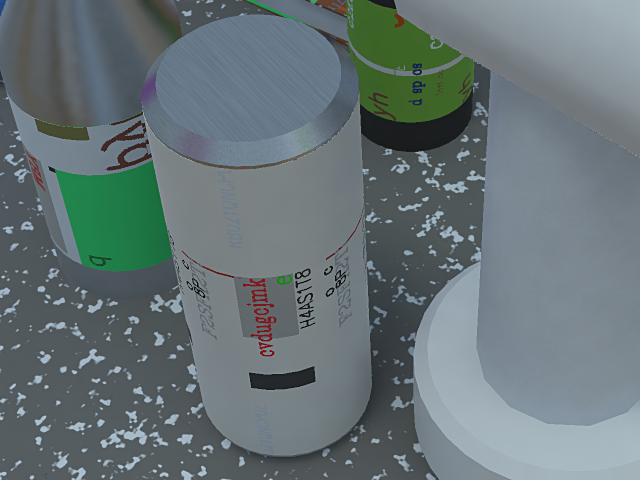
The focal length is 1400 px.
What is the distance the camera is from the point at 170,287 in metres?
0.467

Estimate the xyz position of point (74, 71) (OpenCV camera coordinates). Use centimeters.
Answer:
(-6.9, -4.7, 39.2)

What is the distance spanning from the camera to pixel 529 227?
0.330 meters

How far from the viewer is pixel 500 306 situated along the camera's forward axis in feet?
1.193

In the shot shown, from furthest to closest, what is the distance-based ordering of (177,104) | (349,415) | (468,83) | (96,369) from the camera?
(468,83) > (96,369) > (349,415) > (177,104)

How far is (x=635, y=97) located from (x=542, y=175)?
2.07 inches

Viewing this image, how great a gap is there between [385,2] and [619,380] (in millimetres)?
153

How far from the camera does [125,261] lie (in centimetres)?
45.1

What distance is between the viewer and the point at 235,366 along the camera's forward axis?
387mm

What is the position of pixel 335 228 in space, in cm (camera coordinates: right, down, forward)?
(0.4, -0.3, 35.2)

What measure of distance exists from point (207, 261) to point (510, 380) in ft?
0.297

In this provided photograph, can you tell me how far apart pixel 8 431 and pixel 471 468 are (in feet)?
0.481

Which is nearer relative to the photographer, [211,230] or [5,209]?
[211,230]

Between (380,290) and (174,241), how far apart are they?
11.6 centimetres

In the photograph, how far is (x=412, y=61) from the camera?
0.470 metres

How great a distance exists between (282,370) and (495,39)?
133 mm

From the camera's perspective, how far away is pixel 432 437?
15.72 inches

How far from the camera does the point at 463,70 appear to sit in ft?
1.590

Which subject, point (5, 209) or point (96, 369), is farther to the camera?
point (5, 209)

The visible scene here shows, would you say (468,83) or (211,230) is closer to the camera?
(211,230)

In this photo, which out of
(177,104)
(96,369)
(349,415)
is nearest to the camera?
(177,104)

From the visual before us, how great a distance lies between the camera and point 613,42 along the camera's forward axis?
0.264 metres

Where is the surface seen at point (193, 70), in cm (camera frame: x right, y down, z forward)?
(-3.1, -4.1, 33.9)
